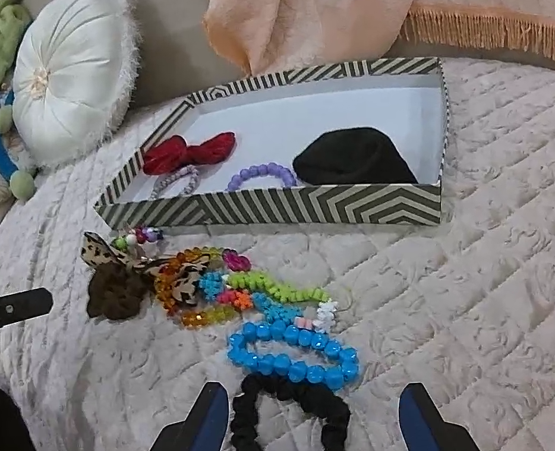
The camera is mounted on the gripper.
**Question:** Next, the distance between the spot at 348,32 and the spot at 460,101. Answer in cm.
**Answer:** 19.9 cm

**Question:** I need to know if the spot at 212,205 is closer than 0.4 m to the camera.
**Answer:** Yes

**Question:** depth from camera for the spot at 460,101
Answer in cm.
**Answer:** 33.2 cm

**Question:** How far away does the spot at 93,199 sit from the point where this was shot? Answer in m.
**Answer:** 0.467 m

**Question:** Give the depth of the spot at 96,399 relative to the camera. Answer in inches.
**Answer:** 8.7 in

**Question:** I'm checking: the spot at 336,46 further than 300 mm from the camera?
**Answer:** Yes

